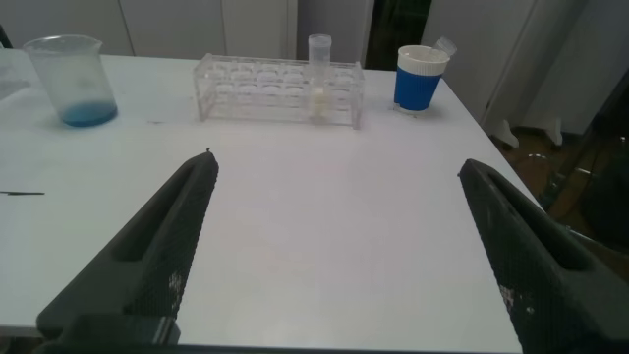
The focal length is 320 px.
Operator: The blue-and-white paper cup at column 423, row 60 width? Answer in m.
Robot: 0.065 m.
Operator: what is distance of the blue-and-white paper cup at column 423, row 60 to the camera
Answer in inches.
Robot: 19.8 in.
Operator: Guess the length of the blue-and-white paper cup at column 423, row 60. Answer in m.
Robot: 0.103 m.
